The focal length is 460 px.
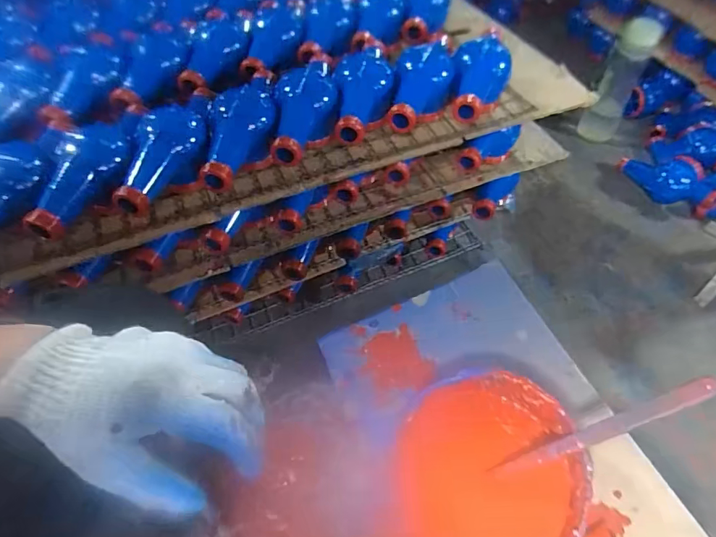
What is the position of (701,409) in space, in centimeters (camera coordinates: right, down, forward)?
(56.5, 23.2, 75.8)

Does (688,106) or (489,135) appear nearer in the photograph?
(489,135)

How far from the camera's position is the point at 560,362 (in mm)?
508

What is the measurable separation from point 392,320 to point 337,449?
0.857 feet

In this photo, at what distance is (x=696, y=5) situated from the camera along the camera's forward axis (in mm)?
1088

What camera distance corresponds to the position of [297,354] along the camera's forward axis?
810mm

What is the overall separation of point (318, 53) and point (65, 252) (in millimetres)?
455

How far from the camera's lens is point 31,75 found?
66.3 cm

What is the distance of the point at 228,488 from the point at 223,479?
15 millimetres

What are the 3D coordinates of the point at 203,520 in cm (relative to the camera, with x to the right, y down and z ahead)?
(-21.3, 34.9, 63.9)

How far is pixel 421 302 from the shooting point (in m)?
0.57

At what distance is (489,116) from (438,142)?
104 millimetres

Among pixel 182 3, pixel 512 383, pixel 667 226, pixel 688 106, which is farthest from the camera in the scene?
pixel 688 106

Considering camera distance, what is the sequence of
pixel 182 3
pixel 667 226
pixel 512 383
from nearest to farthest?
pixel 512 383 < pixel 182 3 < pixel 667 226

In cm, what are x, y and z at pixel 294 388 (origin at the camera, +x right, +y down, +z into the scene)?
(-10.6, 19.9, 76.9)

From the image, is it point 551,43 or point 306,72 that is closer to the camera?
point 306,72

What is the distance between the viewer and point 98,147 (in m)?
0.56

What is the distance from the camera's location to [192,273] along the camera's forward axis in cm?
66.4

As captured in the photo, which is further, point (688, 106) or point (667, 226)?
point (688, 106)

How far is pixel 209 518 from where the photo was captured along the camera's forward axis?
25.25 inches

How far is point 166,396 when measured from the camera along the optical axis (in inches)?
9.88

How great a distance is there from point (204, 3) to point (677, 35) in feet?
3.59

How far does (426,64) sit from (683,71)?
0.87 m
